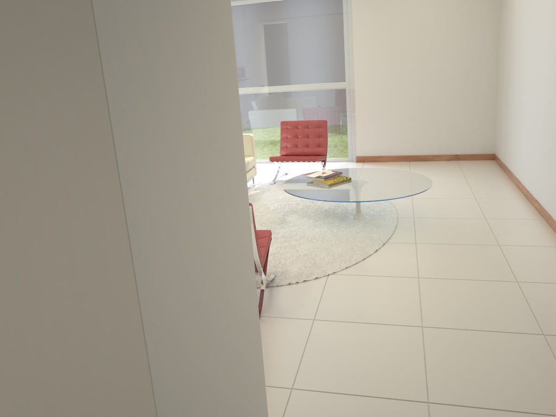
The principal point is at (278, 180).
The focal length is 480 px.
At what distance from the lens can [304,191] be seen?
483 centimetres

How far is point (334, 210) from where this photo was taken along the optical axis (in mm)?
5404

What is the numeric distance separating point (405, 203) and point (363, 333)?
274 cm

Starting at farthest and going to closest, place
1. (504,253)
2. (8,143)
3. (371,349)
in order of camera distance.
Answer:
(504,253) > (371,349) > (8,143)

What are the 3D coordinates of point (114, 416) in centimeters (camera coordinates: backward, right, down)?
(-117, -40, 58)

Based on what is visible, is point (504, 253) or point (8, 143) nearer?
point (8, 143)

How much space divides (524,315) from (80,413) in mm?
2843

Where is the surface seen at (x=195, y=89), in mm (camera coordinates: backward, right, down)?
(-1365, -235, -258)

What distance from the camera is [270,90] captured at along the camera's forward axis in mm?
7834

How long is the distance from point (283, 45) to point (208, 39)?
6.39 meters

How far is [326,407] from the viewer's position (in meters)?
2.42

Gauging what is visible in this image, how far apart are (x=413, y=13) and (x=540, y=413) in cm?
592

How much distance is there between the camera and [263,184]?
267 inches

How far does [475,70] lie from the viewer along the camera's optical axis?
275 inches

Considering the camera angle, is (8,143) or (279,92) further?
(279,92)

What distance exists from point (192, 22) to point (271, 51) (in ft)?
21.4

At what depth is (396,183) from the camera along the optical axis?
486 cm

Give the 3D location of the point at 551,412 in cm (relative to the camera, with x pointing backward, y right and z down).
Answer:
(-229, 130, 110)

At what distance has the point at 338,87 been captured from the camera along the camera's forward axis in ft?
24.8

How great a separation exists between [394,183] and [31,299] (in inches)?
163

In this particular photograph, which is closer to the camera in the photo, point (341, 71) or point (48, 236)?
point (48, 236)

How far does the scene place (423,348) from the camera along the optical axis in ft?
9.31

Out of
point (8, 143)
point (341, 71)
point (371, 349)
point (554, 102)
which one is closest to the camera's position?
point (8, 143)
